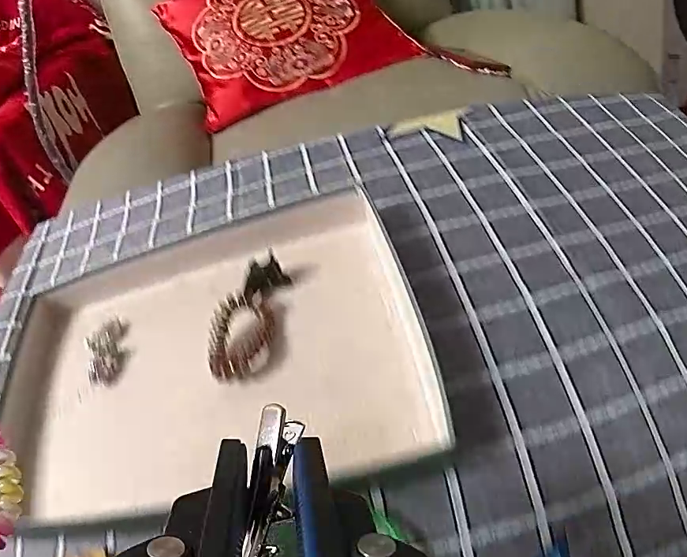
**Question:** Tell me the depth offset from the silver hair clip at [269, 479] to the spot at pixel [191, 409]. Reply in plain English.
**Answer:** The difference in camera distance, the spot at pixel [191, 409] minus the silver hair clip at [269, 479], is 166mm.

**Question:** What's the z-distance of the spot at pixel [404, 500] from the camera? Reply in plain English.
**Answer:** The photo places the spot at pixel [404, 500] at a depth of 222mm.

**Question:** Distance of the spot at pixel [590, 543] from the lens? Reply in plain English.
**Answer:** The estimated depth of the spot at pixel [590, 543] from the camera is 186mm.

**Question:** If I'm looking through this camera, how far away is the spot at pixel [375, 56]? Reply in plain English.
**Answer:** The range from the camera to the spot at pixel [375, 56] is 801mm.

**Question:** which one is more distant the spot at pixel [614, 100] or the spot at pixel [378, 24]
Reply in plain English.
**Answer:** Looking at the spot at pixel [614, 100] and the spot at pixel [378, 24], the one further back is the spot at pixel [378, 24].

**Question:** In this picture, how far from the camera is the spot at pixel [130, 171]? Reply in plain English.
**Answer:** The depth of the spot at pixel [130, 171] is 662mm.

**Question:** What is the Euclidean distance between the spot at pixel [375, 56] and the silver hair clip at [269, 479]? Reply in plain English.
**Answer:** The distance separating the spot at pixel [375, 56] and the silver hair clip at [269, 479] is roughly 823mm.

